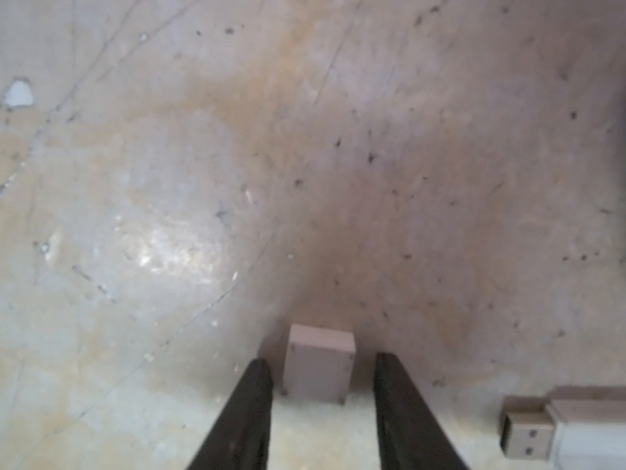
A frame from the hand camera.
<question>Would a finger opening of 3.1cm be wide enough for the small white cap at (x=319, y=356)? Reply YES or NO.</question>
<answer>YES.</answer>
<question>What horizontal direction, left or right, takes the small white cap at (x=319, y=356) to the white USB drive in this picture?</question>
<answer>right</answer>
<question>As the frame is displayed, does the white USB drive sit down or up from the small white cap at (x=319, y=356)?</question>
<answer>down</answer>
